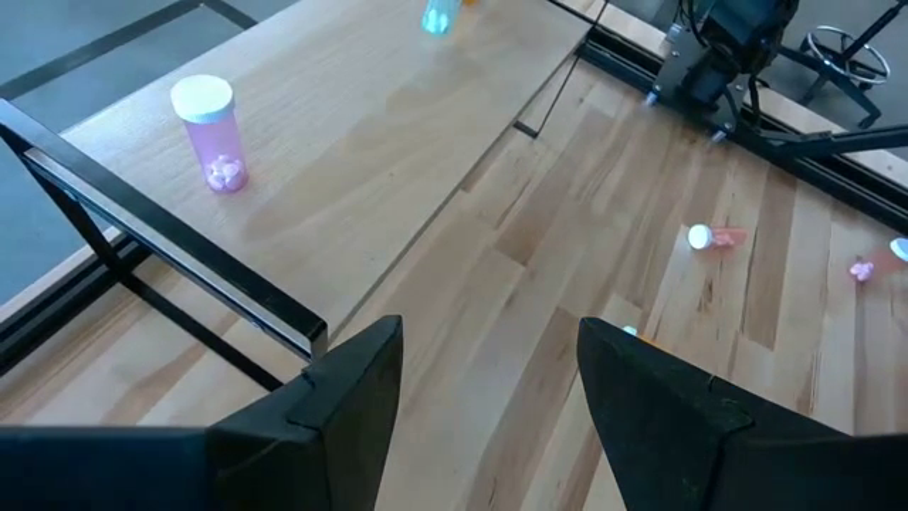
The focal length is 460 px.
- How much lateral travel brings the tool tip in line with the pink bottle at pixel <200, 92>, in cm? Answer in JSON. Count right as positive.
- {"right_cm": -13.1}
- How far is the pink bottle at pixel <200, 92> in front of your fingers, counting only the gripper's forward direction, in cm? Answer in JSON.
- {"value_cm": 13.0}
- How much up or down, in end-effector terms, separates the jaws' aim from the pink bottle at pixel <200, 92>, in cm? Answer in JSON. Use signs: + is down.
- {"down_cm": -5.6}
